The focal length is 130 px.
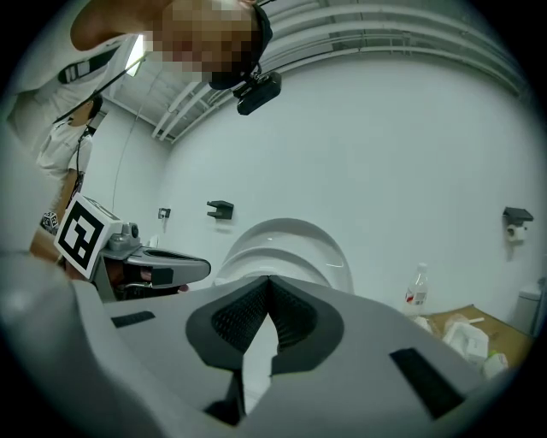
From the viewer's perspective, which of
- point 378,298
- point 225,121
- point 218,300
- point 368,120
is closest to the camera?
point 218,300

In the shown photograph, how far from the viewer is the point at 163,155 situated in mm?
2040

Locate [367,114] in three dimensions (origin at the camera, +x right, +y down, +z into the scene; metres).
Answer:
(0.525, -0.553, 0.498)

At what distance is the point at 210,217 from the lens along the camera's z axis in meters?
0.893

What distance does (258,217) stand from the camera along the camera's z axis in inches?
26.95

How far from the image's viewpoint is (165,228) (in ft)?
4.378

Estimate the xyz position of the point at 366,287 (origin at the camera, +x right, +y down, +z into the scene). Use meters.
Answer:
(0.352, 0.268, 0.377)

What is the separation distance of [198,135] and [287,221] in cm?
188.4

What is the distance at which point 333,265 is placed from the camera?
10.58 inches

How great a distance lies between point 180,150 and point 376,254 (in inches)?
101.84

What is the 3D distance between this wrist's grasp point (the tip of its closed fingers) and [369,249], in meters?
0.487

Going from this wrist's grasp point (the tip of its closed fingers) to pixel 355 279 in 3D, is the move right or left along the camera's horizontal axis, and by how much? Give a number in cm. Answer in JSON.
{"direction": "right", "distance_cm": 32.6}

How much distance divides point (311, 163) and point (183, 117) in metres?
2.548

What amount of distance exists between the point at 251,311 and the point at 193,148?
191.6cm

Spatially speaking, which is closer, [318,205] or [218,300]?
[218,300]

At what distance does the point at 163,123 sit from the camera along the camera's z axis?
5.079 feet

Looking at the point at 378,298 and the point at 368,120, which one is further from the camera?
the point at 368,120

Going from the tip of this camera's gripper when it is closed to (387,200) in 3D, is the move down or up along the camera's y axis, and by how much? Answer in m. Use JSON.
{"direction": "up", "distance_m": 0.112}

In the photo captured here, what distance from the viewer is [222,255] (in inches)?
29.75

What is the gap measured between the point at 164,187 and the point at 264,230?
2.215m

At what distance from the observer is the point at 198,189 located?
1.080 meters

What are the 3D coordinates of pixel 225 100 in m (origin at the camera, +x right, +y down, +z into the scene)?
(-0.572, -1.441, 1.252)

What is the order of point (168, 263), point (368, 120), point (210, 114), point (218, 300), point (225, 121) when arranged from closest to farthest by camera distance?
point (218, 300) → point (168, 263) → point (368, 120) → point (225, 121) → point (210, 114)

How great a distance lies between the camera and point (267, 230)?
36.7 cm

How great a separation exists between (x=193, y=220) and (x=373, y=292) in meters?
1.249

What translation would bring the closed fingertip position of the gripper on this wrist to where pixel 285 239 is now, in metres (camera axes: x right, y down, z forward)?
(0.048, 0.011, 0.238)

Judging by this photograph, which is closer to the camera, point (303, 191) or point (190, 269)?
point (190, 269)
